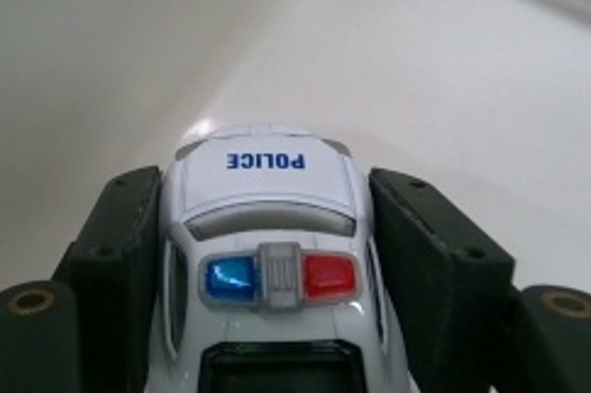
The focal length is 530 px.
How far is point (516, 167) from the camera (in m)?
0.126
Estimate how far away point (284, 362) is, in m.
0.078
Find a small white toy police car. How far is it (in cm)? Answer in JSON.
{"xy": [279, 384], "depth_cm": 7.7}
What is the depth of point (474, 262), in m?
0.072
